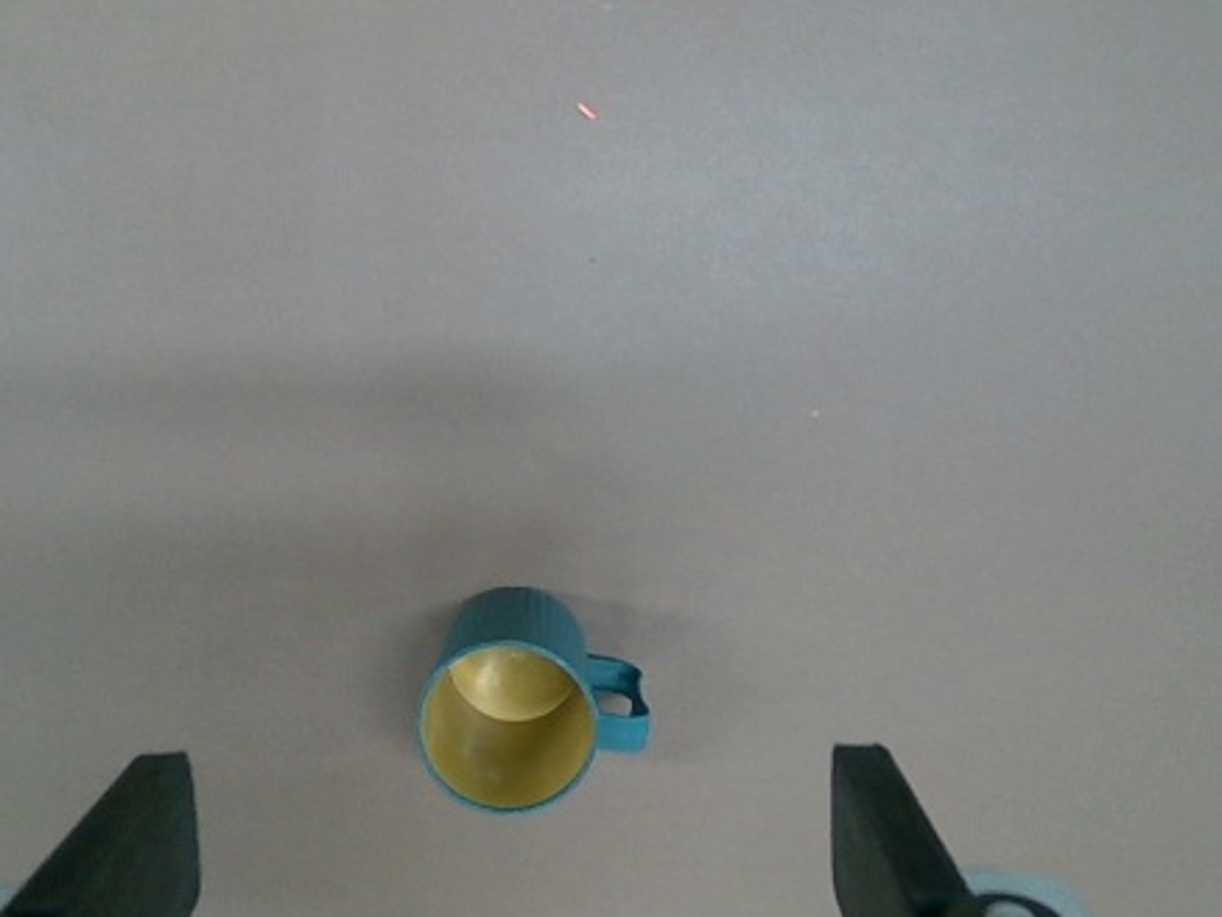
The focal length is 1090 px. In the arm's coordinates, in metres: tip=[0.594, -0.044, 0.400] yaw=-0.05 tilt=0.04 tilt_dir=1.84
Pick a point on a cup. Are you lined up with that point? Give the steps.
Cup: pixel (515, 700)
Spot straight below the gripper: (568, 430)
Gap right in the image: about -0.031 m
Gap up in the image: about -0.144 m
Image right, in the arm's axes = (cos(yaw), sin(yaw)) = (cos(-0.05), sin(-0.05)) = (0.999, -0.050)
Image up, in the arm's axes = (-sin(yaw), cos(yaw)) = (0.050, 0.999)
Move = gap right * image right + gap up * image up = -0.031 * (0.999, -0.050) + (-0.144) * (0.050, 0.999) = (-0.038, -0.142) m
Target = tip + move = (0.594, -0.044) + (-0.038, -0.142) = (0.556, -0.186) m
Length of the move = sqrt((-0.038)^2 + (-0.142)^2) = 0.147 m
Lined up (within 0.02 m)? 0.147 >= 0.02, so no
